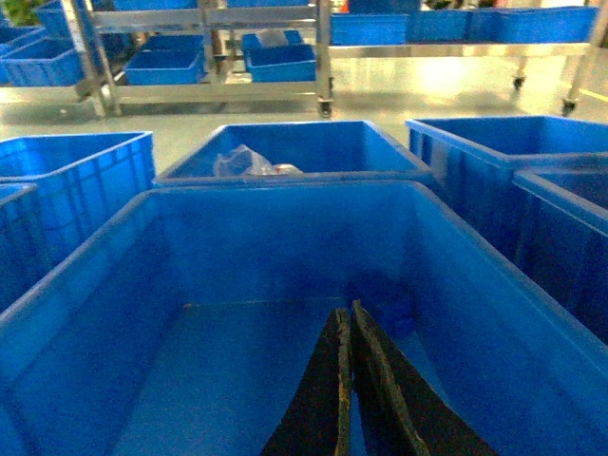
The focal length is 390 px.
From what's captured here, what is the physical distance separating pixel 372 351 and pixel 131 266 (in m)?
0.346

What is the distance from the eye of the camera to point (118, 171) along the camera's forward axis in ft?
2.406

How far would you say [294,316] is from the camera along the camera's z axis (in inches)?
18.58

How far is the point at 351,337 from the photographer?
93 mm

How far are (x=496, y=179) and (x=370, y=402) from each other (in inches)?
19.63

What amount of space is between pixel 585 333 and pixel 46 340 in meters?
0.314

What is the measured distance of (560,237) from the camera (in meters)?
0.400

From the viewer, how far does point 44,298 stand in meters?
0.244

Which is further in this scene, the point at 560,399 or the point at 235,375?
the point at 235,375

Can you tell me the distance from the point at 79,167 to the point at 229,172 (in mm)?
237

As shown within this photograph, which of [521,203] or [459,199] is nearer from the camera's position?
[521,203]

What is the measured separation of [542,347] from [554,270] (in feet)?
0.783

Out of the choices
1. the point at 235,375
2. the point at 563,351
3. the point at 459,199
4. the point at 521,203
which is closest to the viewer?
the point at 563,351

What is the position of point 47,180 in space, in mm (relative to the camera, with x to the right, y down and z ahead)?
(-372, -78, 534)

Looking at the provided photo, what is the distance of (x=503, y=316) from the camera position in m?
0.254

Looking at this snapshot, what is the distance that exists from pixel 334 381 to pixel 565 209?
0.392m

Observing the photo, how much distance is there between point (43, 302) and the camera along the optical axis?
24.3 cm

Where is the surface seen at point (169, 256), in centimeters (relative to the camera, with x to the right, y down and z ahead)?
(-17.5, 2.6, 46.8)

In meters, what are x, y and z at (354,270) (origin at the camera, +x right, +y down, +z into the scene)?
(0.053, 0.044, 0.488)

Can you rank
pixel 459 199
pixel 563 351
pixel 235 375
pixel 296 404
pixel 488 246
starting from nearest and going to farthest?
pixel 296 404
pixel 563 351
pixel 488 246
pixel 235 375
pixel 459 199

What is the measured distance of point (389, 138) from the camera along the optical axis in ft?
2.286

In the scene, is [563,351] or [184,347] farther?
[184,347]

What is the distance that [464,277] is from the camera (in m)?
0.311
